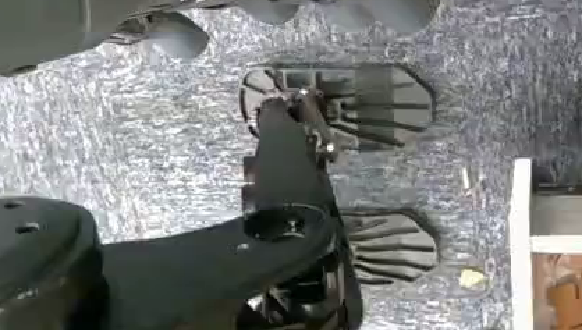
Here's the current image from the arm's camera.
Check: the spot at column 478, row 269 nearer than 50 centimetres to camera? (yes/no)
no
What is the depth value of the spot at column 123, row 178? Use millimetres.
It's roughly 916 millimetres from the lens.
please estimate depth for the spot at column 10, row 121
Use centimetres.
Its depth is about 97.0 centimetres.
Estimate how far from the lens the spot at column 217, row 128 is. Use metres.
Its depth is about 0.808 metres.
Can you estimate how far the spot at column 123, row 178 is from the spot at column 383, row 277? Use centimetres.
Straight line: 42.5 centimetres.
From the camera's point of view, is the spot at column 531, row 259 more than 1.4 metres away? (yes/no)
no
